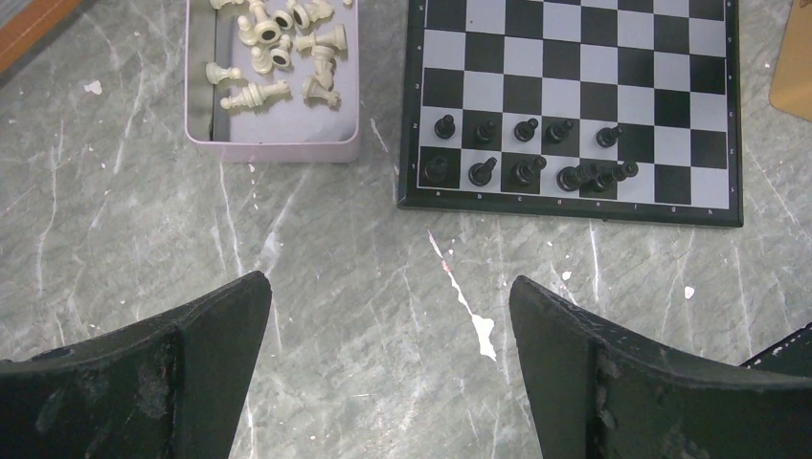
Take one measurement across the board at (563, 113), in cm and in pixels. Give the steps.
Real span: about 28.0 cm
Endpoints: (403, 113), (739, 113)
Span in the image = 739 - 403 = 336 px
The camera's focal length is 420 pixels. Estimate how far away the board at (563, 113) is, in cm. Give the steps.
Depth = focal length * real span / span in the image = 420 * 28.0 / 336 = 35.0 cm
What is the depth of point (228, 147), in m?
0.282
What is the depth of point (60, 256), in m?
0.304
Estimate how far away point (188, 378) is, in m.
0.094
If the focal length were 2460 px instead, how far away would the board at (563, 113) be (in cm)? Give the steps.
Depth = focal length * real span / span in the image = 2460 * 28.0 / 336 = 205.0 cm
